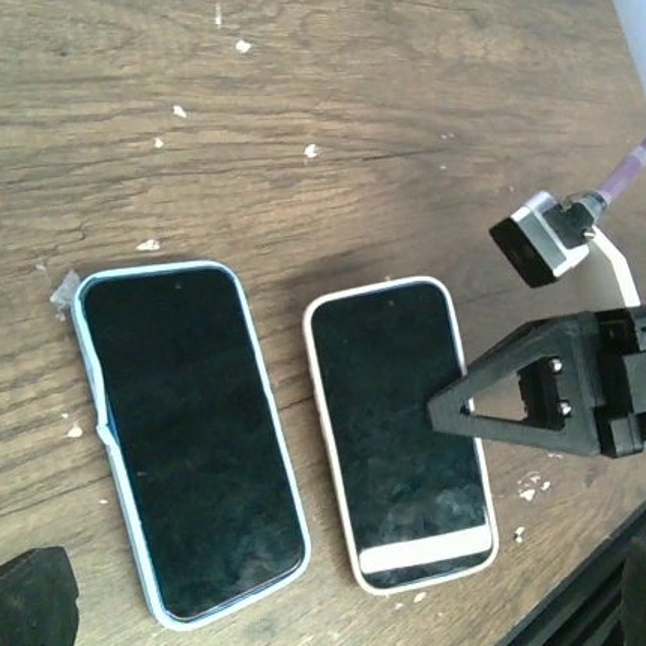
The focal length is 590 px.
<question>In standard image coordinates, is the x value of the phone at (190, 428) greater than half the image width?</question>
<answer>No.</answer>
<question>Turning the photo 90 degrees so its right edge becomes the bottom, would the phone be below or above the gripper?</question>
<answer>Above.</answer>
